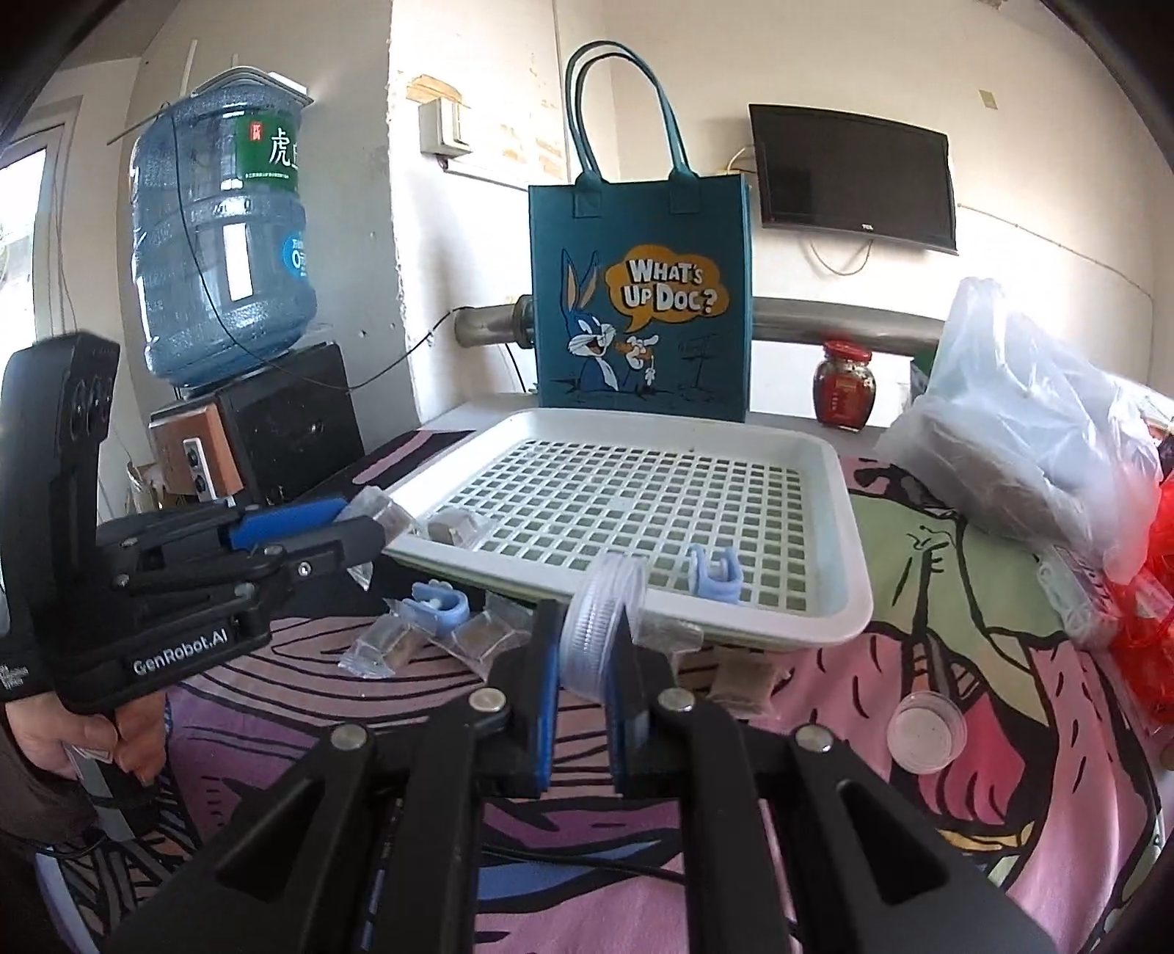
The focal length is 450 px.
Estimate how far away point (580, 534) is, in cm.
29.5
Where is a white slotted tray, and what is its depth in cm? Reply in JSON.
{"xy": [569, 485], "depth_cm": 35.8}
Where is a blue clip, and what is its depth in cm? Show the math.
Position in the image: (711, 581)
Opposite edges: (688, 571), (743, 576)
Size in pixels = √((743 − 688)² + (576 − 571)²) = 55 px
True size ≈ 2.8 cm
Depth = focal length × true size ÷ size in pixels = 450 × 2.8 ÷ 55 = 22.9 cm
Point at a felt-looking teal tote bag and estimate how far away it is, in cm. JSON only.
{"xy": [642, 269], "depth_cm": 46.1}
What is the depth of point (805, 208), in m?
1.113
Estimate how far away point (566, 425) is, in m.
0.442
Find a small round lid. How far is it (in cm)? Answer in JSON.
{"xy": [841, 349], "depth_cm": 44.8}
